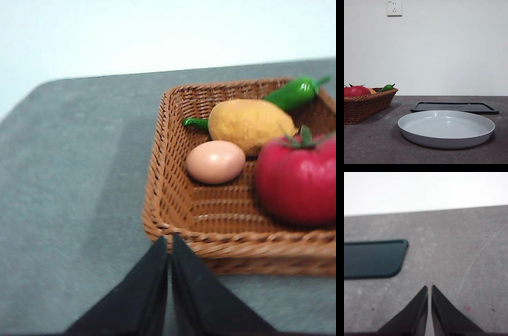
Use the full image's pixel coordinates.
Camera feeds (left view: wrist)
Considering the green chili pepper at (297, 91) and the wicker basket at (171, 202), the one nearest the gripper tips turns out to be the wicker basket.
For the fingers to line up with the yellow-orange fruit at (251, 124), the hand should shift 3 in right.
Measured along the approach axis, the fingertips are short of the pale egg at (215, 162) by 7 in.
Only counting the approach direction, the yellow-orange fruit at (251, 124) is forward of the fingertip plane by 9 in.
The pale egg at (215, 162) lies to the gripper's right.
